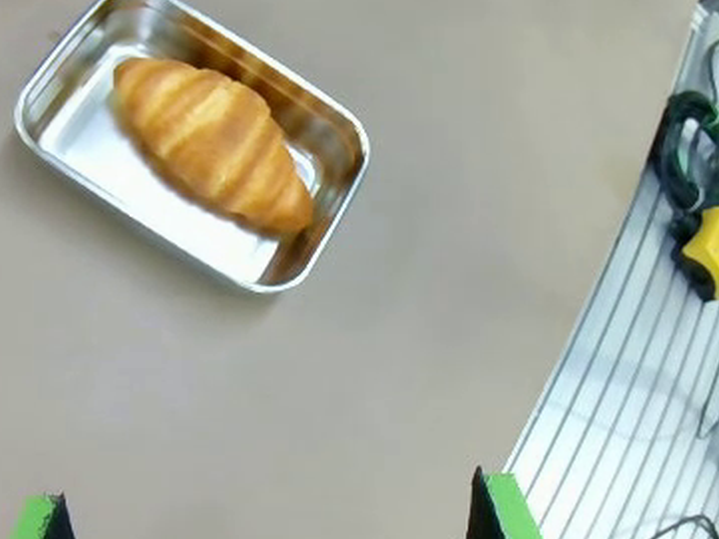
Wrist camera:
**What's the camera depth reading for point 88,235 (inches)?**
about 16 inches

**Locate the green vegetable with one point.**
not visible

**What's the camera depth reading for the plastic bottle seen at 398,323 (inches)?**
not visible

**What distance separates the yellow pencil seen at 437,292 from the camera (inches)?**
yellow pencil not found

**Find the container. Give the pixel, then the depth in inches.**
94,138, 16 inches

